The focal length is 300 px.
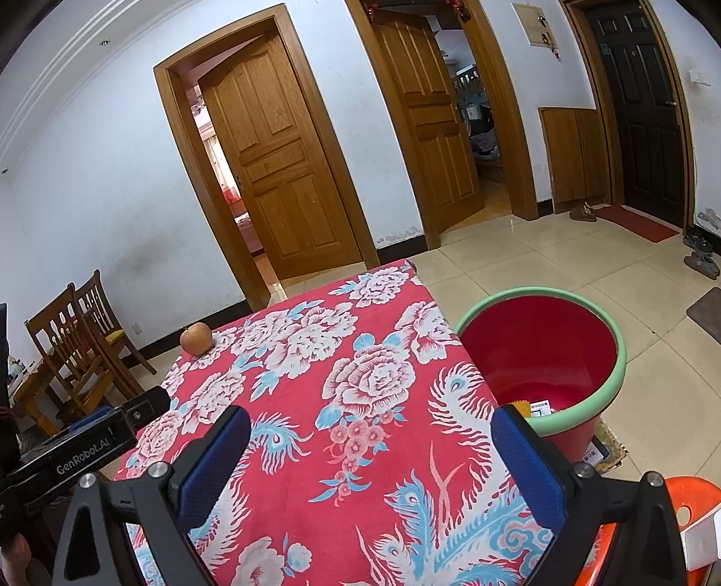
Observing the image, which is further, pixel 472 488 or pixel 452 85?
pixel 452 85

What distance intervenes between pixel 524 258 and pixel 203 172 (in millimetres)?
2095

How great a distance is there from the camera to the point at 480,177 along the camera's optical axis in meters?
3.372

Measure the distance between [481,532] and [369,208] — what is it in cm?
189.4

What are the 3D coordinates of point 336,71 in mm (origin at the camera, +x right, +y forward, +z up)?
(-162, 1473, 1396)

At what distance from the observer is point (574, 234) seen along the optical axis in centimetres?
161.9

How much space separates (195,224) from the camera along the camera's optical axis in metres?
1.770

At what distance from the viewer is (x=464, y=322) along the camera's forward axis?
40.7 centimetres

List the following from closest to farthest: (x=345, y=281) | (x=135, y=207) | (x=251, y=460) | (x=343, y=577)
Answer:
1. (x=343, y=577)
2. (x=251, y=460)
3. (x=345, y=281)
4. (x=135, y=207)

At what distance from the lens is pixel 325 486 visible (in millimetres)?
223

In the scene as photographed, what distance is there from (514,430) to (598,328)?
0.346 meters

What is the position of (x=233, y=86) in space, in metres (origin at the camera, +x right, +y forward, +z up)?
(-0.971, 1.711, 1.608)

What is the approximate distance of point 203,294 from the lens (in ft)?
6.534

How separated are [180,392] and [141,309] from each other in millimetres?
2107

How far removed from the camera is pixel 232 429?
0.307 ft

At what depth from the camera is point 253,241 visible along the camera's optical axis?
310.9 centimetres

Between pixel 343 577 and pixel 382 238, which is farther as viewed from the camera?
pixel 382 238

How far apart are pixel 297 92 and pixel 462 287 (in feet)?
5.524

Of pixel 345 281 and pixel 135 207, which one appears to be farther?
pixel 135 207

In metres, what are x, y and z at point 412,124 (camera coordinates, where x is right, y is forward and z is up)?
(0.372, 1.920, 1.260)

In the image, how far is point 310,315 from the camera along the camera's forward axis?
1.709 ft

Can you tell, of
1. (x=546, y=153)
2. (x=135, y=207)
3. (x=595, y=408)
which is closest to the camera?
(x=595, y=408)

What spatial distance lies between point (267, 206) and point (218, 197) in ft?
1.479
